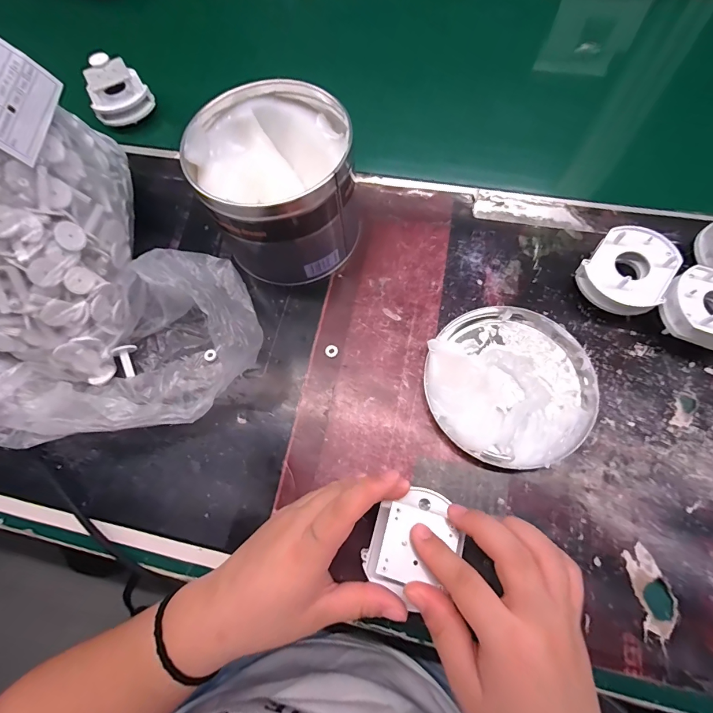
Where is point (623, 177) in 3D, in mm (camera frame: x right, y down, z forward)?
(542, -364, 760)

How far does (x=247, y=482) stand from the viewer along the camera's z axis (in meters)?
0.29

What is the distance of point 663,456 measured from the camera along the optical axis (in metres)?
0.28

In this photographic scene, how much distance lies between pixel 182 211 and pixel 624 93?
83.2 cm

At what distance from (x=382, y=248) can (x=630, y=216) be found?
0.24m

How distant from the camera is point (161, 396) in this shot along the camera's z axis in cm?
29.9

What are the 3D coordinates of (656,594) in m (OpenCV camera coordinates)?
(0.198, 0.157, 0.247)

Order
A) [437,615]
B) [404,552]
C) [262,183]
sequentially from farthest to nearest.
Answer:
[262,183]
[404,552]
[437,615]

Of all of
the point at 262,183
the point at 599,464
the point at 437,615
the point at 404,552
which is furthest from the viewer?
the point at 262,183

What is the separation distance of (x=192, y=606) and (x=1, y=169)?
11.63 inches

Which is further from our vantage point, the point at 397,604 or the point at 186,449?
the point at 186,449

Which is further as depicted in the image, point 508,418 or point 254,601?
point 508,418

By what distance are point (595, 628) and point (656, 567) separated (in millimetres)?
58

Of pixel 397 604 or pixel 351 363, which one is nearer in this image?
pixel 397 604

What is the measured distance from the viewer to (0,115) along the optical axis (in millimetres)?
232

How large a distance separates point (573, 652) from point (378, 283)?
28.0cm

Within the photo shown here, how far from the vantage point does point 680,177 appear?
2.422 ft

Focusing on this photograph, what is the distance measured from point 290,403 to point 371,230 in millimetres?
183

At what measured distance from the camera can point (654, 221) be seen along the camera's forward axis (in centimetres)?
35.2

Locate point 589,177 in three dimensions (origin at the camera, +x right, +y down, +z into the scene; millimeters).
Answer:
(509, -392, 820)

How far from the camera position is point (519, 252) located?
348 millimetres

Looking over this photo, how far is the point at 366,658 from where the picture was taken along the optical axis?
351 mm

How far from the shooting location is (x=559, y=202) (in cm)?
36.5
